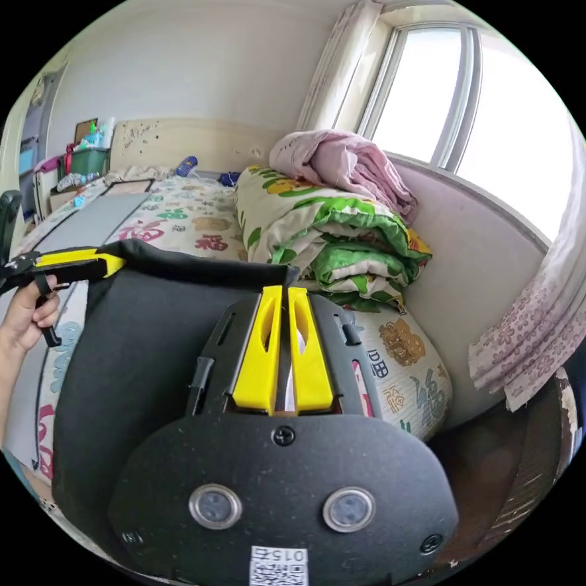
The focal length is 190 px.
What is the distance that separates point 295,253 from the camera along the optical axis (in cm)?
47.2

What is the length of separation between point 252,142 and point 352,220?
1870mm

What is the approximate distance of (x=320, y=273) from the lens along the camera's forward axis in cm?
50.5

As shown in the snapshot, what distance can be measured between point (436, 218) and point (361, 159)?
410 mm

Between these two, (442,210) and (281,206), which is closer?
(281,206)

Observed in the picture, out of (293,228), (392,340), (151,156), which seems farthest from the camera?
(151,156)

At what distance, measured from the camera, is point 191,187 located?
1.159 meters

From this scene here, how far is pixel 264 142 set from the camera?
1597 mm

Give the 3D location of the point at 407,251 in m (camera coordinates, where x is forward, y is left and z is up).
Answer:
(0.570, -0.397, 0.141)

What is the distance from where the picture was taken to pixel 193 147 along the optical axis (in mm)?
1377

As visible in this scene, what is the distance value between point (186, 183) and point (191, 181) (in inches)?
3.84

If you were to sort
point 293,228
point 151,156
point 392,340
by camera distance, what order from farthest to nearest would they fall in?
1. point 151,156
2. point 392,340
3. point 293,228

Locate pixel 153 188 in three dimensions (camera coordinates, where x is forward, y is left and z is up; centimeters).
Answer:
(100.3, 101.3, 76.6)

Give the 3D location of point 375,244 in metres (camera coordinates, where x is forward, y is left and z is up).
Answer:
(0.574, -0.275, 0.159)

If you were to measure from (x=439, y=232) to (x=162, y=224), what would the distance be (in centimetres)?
114.1

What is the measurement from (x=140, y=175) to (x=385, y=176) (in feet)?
6.085

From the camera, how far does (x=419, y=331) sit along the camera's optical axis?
0.638m

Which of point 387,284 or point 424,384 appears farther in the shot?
point 387,284

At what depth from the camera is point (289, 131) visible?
5.186ft

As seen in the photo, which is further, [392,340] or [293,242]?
[392,340]

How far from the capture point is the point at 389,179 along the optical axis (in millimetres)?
542

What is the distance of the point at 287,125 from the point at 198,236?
6.019ft

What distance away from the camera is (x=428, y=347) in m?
0.582
